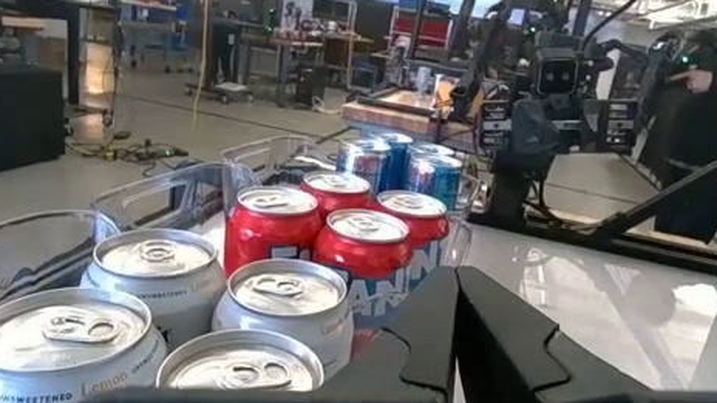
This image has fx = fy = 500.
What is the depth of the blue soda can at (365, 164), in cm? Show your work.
Real span ~ 5.4 cm
Edges: (337, 159), (389, 169)
Span in pixels = sqrt((389 - 337)**2 + (169 - 159)**2) = 53 px
Distance from the camera = focal length * real span / span in pixels = 500 * 5.4 / 53 = 50.9 cm
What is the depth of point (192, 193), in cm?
58.4
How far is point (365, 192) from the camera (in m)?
0.400
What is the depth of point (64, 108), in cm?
332.5
